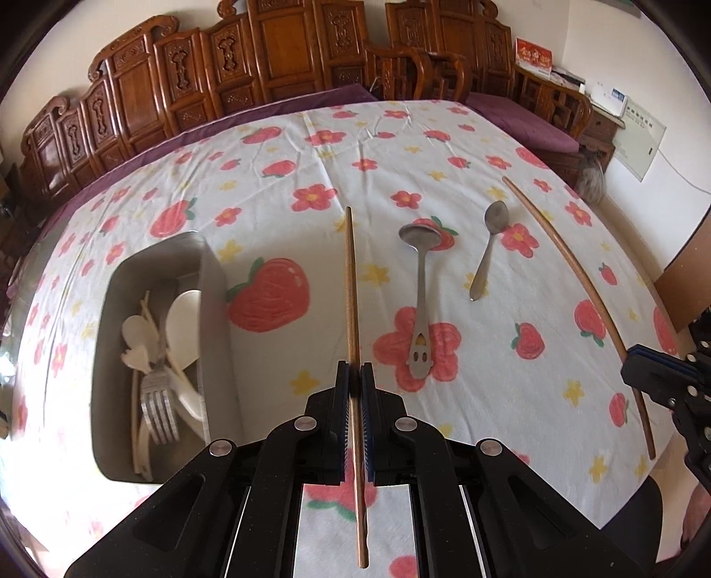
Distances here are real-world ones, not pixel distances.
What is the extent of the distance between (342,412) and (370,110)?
58.9 centimetres

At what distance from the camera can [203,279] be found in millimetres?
185

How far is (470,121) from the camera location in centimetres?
45.8

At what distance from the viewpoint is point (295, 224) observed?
0.931ft

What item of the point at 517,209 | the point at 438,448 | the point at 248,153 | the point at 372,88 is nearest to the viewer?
the point at 438,448

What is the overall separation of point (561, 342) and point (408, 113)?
514 mm

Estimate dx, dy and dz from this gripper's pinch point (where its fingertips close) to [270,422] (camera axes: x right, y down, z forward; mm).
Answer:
(-61, 52, 48)

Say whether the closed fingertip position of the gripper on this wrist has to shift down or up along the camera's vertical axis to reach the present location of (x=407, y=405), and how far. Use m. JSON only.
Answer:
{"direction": "down", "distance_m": 0.038}

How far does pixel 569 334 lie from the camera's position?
0.202 meters

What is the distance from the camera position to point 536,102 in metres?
0.834

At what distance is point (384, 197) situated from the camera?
30.3 cm

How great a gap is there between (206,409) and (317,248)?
0.180m

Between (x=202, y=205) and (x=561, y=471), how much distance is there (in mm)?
497

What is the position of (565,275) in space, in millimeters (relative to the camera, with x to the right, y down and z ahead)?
(234, -30, 237)

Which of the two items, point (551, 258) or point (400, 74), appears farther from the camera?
point (400, 74)

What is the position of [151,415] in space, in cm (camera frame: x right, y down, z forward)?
(-14.7, 8.1, 14.5)

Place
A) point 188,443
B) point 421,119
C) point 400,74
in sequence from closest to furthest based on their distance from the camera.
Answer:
1. point 188,443
2. point 421,119
3. point 400,74

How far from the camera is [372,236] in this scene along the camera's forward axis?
0.268 meters

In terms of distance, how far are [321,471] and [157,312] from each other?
258 millimetres

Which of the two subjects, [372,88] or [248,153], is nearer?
[248,153]

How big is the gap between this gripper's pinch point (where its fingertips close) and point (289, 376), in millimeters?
85

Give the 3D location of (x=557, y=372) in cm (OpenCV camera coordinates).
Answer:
(17.6, 6.1, 18.5)

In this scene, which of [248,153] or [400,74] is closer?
[248,153]

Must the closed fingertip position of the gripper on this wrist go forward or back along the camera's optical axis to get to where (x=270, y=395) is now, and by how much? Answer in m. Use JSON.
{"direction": "forward", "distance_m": 0.059}

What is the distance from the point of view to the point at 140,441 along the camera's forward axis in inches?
5.71

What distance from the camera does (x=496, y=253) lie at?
25.4 cm

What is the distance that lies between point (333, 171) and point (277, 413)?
0.988ft
